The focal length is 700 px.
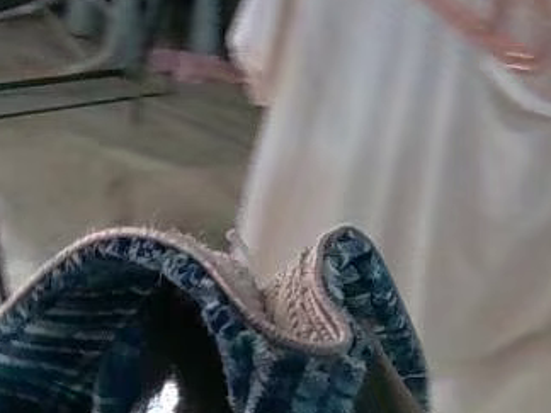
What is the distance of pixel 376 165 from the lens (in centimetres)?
63.5

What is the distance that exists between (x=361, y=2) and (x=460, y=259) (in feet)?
0.831

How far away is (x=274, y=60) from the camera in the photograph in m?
0.605

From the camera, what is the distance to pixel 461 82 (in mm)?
595

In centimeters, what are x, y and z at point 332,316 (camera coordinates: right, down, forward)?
(0.5, 1.0, 6.5)

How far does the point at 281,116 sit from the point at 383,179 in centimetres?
10.9

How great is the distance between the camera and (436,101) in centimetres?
60.6

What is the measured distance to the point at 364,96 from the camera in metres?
0.604

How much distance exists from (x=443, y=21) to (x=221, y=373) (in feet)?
1.817

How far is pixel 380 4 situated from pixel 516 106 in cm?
13.9

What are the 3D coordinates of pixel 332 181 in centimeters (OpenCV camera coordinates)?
(5.0, -2.2, 63.9)

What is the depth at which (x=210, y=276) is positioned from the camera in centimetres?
6.9

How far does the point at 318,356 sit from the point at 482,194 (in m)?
0.604

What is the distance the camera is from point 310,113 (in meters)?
0.615

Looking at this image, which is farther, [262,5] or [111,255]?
[262,5]

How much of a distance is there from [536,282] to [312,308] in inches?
24.71

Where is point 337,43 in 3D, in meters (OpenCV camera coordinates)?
(0.049, -0.132, 0.585)

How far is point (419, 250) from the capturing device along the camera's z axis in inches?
26.45

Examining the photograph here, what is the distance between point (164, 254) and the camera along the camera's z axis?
0.077 meters

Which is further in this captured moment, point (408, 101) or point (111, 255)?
point (408, 101)
